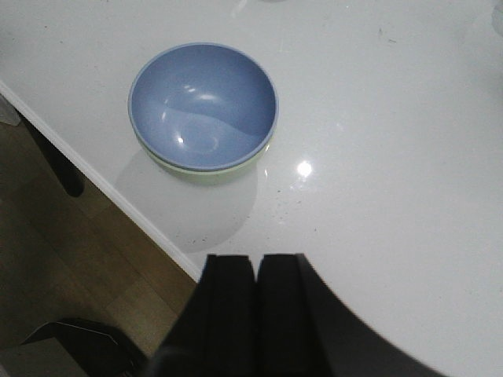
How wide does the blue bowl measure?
~13.2 centimetres

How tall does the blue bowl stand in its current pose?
~7.8 centimetres

